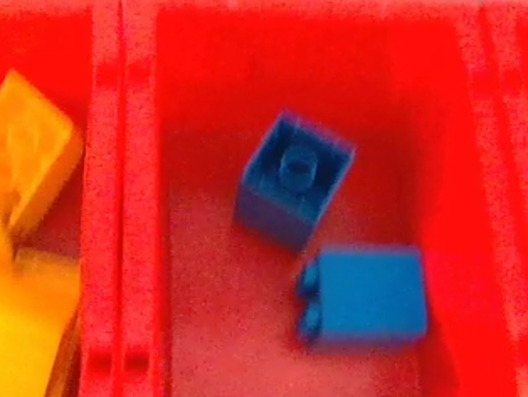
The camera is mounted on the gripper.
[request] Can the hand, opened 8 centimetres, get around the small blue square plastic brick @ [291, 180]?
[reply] yes
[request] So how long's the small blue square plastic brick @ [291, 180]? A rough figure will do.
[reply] roughly 5 centimetres
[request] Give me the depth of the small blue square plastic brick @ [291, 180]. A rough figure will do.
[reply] roughly 24 centimetres
